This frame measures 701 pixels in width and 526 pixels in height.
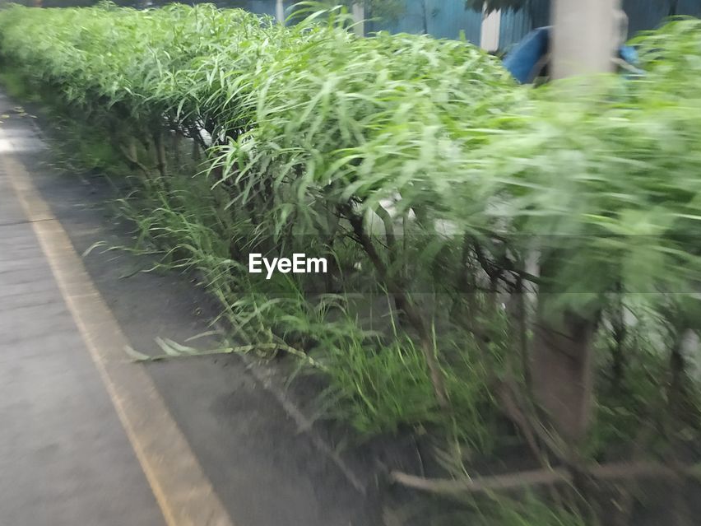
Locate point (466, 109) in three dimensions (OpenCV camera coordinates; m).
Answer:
(0.34, -0.45, 2.19)

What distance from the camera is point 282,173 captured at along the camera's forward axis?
8.31ft

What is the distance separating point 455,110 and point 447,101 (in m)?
0.08

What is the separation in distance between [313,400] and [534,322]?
1295mm

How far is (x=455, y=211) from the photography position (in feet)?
5.63

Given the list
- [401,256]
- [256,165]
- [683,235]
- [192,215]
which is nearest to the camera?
[683,235]

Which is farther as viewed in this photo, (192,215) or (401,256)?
(192,215)

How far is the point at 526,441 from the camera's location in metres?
2.56

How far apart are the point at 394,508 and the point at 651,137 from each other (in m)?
1.61

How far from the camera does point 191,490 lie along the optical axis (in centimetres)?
275

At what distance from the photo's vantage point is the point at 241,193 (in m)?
3.59

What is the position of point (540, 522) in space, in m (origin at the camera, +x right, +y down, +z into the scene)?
(0.57, 0.78, 2.24)

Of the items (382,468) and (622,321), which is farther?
(382,468)

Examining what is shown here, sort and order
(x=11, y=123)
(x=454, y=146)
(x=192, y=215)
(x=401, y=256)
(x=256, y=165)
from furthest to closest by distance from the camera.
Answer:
(x=11, y=123) > (x=192, y=215) > (x=256, y=165) > (x=401, y=256) > (x=454, y=146)

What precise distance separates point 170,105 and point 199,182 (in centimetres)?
71

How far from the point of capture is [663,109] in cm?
154

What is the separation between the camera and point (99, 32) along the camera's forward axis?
20.0 feet

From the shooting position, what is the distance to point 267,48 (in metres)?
3.63

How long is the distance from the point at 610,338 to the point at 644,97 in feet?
2.68

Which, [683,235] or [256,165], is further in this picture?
[256,165]

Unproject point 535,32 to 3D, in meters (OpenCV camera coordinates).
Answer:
(0.71, -0.89, 2.87)

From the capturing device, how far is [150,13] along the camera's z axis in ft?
21.9

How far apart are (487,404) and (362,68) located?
1.31 metres
